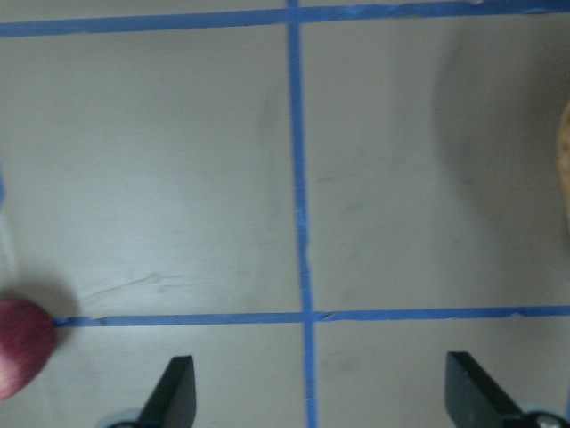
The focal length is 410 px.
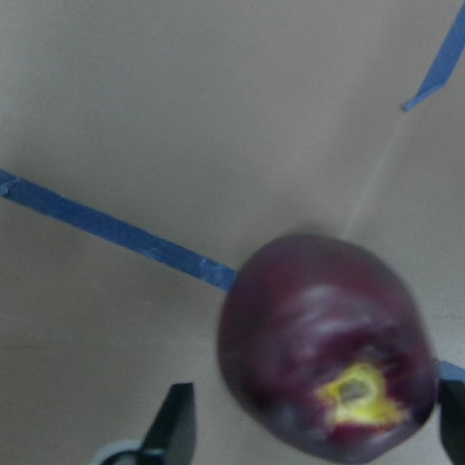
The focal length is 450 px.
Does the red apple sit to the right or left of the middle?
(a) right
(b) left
a
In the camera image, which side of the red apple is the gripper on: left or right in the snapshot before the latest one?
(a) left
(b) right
b
